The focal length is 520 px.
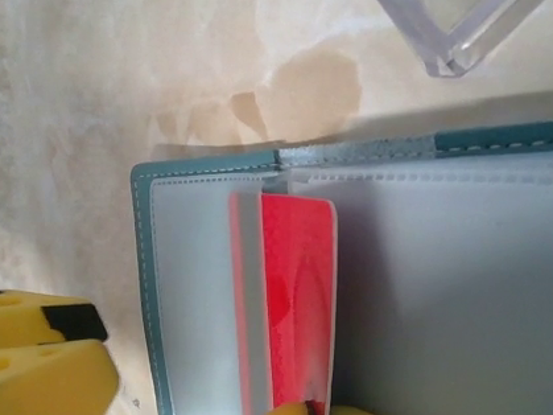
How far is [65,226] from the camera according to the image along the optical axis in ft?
0.729

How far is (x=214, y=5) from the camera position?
0.423 ft

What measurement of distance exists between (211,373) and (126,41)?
0.336 ft

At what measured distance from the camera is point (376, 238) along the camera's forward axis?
0.287 feet

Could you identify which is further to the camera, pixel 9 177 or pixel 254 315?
pixel 9 177

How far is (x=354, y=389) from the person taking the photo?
0.305 ft

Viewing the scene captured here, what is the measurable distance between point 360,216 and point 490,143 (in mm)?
25

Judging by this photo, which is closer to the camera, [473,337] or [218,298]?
[473,337]

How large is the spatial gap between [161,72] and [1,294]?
95 mm

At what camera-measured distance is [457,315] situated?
0.078 meters

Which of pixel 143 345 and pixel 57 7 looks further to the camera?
pixel 57 7

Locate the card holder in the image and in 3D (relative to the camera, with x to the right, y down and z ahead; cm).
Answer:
(465, 313), at (2.9, 1.6, 7.7)

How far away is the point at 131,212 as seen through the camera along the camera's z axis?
0.571ft

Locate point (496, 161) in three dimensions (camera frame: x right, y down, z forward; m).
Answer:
(0.032, -0.007, 0.073)

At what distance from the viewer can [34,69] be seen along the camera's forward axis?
23.0cm

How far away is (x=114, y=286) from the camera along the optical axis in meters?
0.191

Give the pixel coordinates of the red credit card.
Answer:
(293, 299)

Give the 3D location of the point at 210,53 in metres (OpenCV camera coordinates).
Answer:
(-0.016, -0.038, 0.132)

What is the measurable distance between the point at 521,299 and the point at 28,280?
0.846 ft
